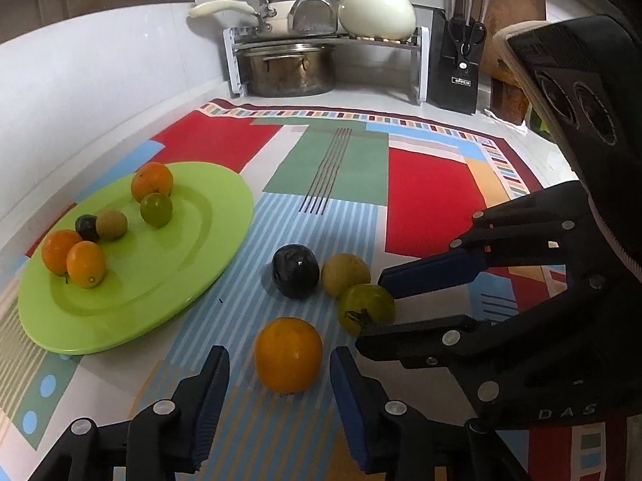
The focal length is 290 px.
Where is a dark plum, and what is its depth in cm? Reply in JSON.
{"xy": [296, 270], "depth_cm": 15.5}
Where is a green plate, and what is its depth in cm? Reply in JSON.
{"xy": [198, 262], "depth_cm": 17.9}
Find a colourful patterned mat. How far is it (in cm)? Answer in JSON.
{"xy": [429, 196], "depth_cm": 22.8}
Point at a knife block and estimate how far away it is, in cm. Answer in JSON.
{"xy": [457, 78], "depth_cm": 38.1}
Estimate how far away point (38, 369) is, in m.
0.146
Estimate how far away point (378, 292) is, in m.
0.136
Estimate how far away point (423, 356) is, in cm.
9.4
